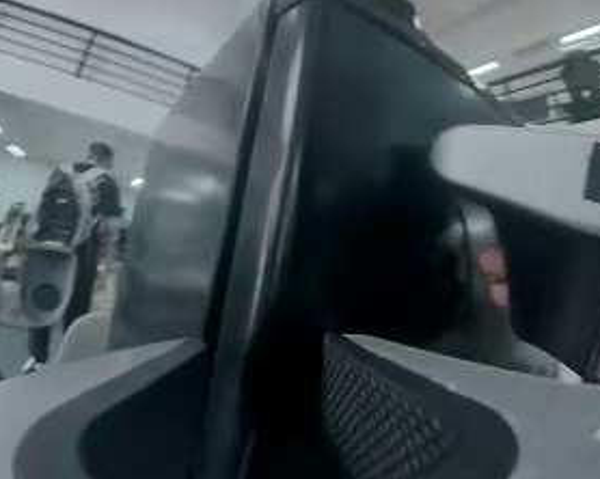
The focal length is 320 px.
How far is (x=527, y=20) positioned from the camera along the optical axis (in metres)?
4.787

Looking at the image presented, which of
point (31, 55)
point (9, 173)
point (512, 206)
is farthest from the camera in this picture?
point (9, 173)

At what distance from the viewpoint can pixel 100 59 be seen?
353.0 centimetres

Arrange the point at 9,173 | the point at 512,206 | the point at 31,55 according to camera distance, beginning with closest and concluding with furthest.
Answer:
the point at 512,206, the point at 31,55, the point at 9,173

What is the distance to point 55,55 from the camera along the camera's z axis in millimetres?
3180

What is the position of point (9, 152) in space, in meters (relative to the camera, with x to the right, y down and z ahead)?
(-5.296, -1.384, 4.504)

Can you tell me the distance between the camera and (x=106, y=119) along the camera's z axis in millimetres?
3669

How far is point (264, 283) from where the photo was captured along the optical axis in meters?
0.108

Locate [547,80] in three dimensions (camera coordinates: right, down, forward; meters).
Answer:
(3.218, -1.858, 3.356)

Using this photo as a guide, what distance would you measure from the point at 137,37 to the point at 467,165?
5282 mm

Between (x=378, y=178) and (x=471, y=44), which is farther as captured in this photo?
(x=471, y=44)

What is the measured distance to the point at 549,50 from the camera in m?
5.046

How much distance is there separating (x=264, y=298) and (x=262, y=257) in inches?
0.53

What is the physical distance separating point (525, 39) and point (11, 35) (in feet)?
29.321

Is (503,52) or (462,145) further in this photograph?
(503,52)

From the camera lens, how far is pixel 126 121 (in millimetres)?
3814

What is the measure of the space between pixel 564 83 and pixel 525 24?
9.792 ft

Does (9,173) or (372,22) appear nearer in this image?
(372,22)

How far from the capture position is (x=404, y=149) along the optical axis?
0.424 feet

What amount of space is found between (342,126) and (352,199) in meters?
0.027

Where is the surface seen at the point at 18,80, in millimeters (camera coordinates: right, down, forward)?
(-3571, -1871, 2932)

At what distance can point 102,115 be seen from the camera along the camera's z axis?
362.7 cm

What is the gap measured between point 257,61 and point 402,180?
0.077 metres
